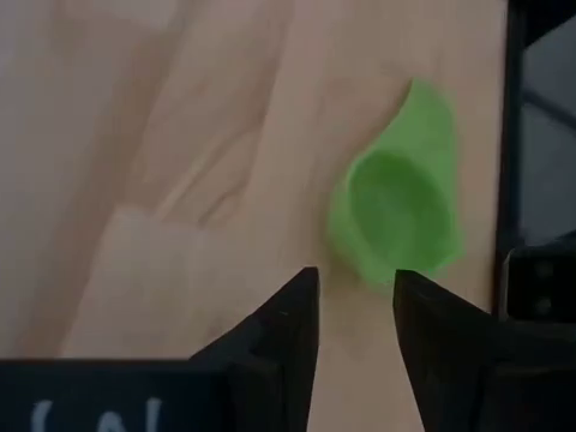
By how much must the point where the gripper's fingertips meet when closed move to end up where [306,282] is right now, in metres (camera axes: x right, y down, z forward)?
(-0.016, -0.004, -0.015)

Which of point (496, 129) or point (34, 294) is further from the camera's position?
point (496, 129)

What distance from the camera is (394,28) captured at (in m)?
0.232

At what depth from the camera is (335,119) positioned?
0.664ft

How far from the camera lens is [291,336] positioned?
0.066 meters

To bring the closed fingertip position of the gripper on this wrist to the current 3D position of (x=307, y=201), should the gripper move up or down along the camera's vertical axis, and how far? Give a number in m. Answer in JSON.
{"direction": "up", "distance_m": 0.027}

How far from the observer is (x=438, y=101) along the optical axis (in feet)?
0.744

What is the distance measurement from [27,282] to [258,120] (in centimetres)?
11.2

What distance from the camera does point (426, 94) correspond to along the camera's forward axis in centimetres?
22.1

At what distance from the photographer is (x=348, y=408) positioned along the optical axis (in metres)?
0.170

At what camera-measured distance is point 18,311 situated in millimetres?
141

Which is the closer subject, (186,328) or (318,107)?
(186,328)

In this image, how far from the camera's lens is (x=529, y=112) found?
27.8cm

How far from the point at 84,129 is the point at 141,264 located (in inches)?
2.29

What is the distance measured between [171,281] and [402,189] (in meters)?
0.110

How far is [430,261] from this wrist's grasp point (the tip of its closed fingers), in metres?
0.077

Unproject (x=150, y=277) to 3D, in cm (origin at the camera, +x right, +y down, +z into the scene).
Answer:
(-5.3, 2.4, 15.7)

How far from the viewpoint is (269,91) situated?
192mm

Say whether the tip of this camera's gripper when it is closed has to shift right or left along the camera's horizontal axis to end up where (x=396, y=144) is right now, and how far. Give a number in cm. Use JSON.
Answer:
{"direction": "right", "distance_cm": 3.1}

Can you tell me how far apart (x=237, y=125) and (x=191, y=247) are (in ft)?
0.198

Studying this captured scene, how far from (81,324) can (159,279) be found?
0.098 feet

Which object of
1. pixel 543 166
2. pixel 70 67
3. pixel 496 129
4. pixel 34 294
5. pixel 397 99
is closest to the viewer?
pixel 34 294

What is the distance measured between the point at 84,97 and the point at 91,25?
33 millimetres

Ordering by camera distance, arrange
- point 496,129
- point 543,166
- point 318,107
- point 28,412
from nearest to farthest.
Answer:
point 28,412, point 318,107, point 496,129, point 543,166

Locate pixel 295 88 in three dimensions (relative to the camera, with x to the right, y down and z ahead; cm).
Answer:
(0.4, -6.5, 19.8)

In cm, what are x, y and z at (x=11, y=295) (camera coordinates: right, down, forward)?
(-9.4, 2.7, 14.1)

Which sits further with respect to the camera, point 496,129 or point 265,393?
point 496,129
